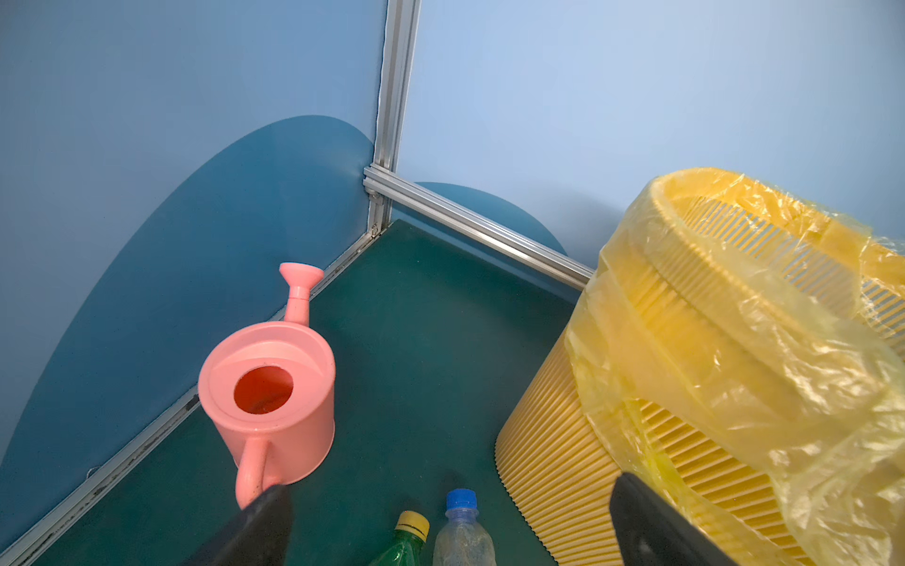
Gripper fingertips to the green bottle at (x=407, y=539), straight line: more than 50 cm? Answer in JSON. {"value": false}
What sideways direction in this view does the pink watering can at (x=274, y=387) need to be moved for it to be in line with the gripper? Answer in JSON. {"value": "right"}
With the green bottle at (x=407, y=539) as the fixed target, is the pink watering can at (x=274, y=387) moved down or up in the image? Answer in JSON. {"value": "down"}
